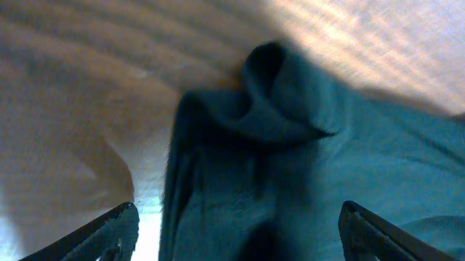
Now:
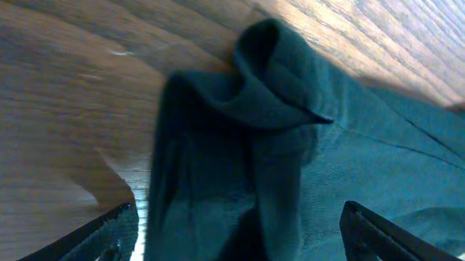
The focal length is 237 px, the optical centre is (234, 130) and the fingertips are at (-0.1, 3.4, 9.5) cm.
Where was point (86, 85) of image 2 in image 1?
[110, 103]
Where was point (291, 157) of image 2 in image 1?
[296, 168]
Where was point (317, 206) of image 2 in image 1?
[322, 213]
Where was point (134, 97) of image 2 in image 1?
[152, 113]
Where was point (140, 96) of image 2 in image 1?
[157, 112]
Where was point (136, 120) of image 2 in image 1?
[154, 133]
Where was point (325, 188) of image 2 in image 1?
[328, 196]
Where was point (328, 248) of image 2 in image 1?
[333, 251]
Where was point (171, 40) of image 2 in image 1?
[185, 61]
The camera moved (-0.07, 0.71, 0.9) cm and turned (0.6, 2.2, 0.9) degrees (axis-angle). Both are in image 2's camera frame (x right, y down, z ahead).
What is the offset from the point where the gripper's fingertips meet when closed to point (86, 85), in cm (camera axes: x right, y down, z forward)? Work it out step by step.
Match in image 1: (110, 103)
Lens distortion: small
Corrected for the turn = (110, 103) rotated by (-0.6, -2.2, -0.9) degrees = (98, 107)
Shift in y = 107 - 85 = 22 px
Pixels from centre = 107 - 130 = -23 px
Depth = (focal length * move down - pixels from centre * move ahead) / shift = (237 * 0.71 - (-23) * 0.9) / 22 = (168.27 - (-20.7)) / 22 = 188.97 / 22 = 8.6 cm
Right of the camera = (x - centre x) * depth / focal length = (86 - 234) * 8.6 / 237 = -5.4 cm
Down from the camera = (y - centre y) * depth / focal length = (85 - 130) * 8.6 / 237 = -1.6 cm
From the fingertips = (right, down, depth) - fingertips = (-5.4, -1.6, 8.6) - (-0.1, 3.4, 9.5) = (-5.3, -5.0, -0.9) cm
Between the fingers? no
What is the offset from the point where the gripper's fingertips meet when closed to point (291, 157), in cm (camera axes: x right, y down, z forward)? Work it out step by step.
Match in image 1: (296, 168)
Lens distortion: small
Corrected for the turn = (296, 168) rotated by (-0.6, -2.2, -0.9) degrees = (287, 169)
Shift in y = 169 - 157 = 12 px
Pixels from centre = 169 - 130 = 39 px
Depth = (focal length * move down - pixels from centre * move ahead) / shift = (237 * 0.71 - 39 * 0.9) / 12 = (168.27 - 35.1) / 12 = 133.17 / 12 = 11.1 cm
Right of the camera = (x - centre x) * depth / focal length = (291 - 234) * 11.1 / 237 = 2.7 cm
Down from the camera = (y - centre y) * depth / focal length = (157 - 130) * 11.1 / 237 = 1.3 cm
From the fingertips = (right, down, depth) - fingertips = (2.7, 1.3, 11.1) - (-0.1, 3.4, 9.5) = (2.8, -2.1, 1.6) cm
Between the fingers? no
